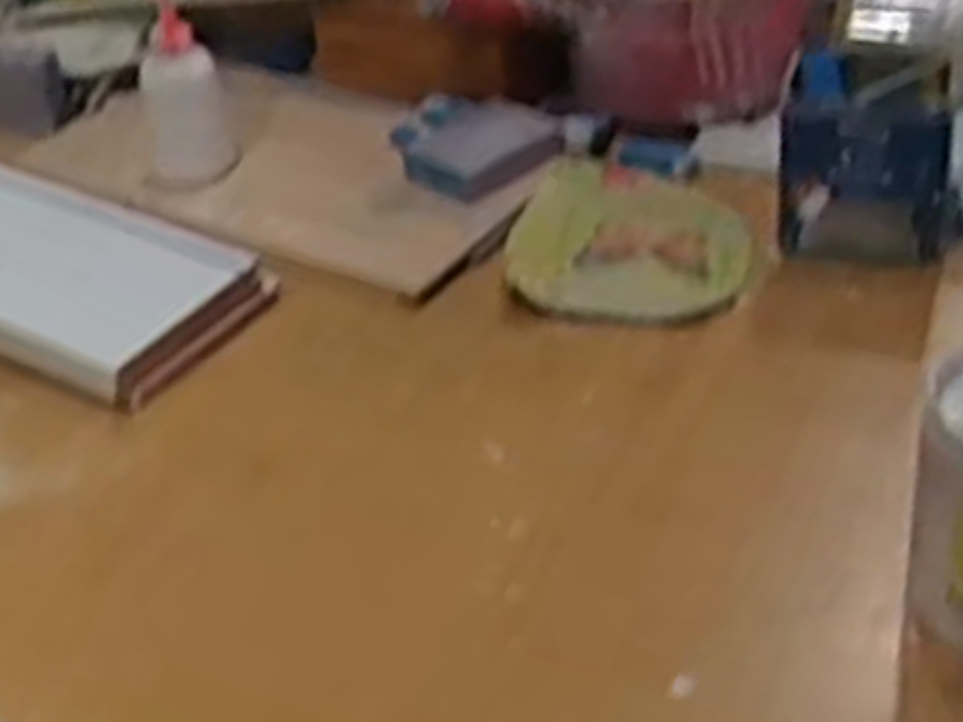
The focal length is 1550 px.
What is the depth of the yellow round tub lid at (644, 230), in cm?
104.2
